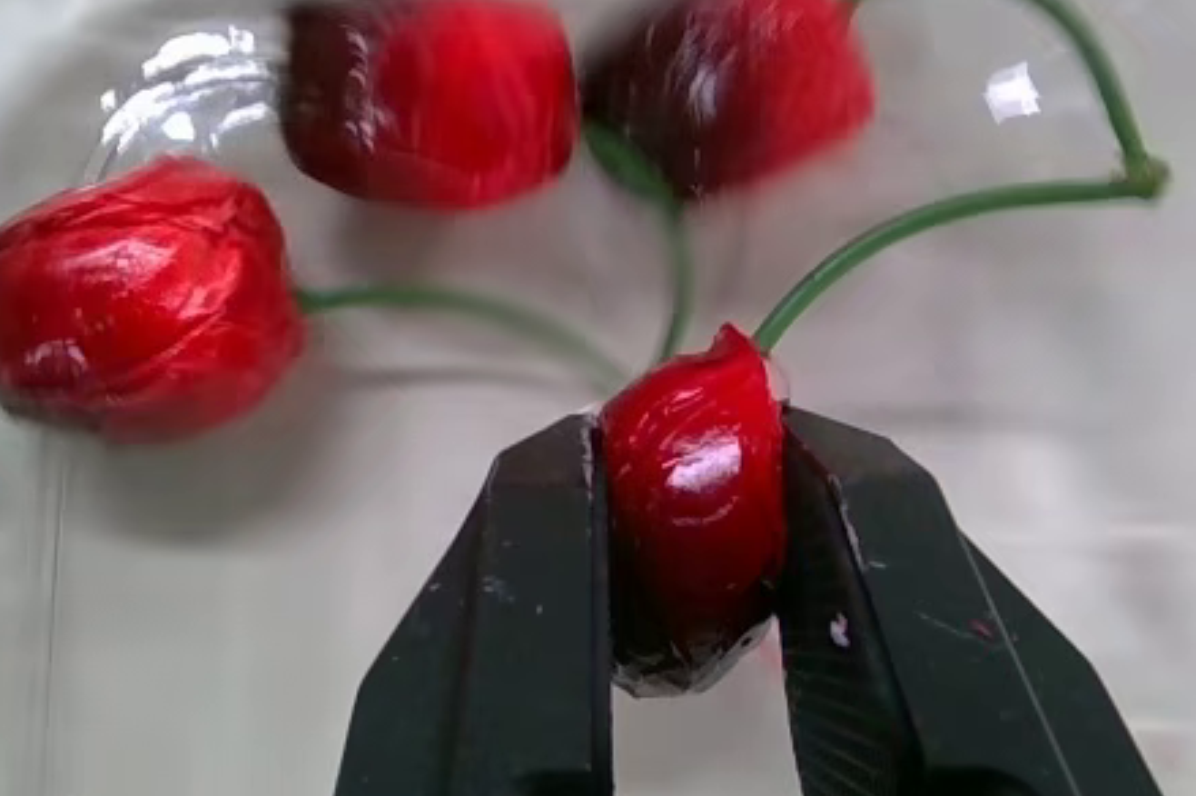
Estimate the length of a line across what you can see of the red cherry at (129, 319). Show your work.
Physical span ≈ 2.7 cm
Edges: (85, 189), (169, 437)
Span in pixels = √((169 − 85)² + (437 − 189)²) = 262 px
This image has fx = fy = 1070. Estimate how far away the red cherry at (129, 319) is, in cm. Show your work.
Depth = focal length × physical span ÷ span in pixels = 1070 × 2.7 ÷ 262 = 11.0 cm
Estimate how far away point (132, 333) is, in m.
0.105
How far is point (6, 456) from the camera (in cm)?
12.3
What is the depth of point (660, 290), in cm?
13.1
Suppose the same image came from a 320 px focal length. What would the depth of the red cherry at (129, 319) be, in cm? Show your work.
Depth = focal length × physical span ÷ span in pixels = 320 × 2.7 ÷ 262 = 3.3 cm
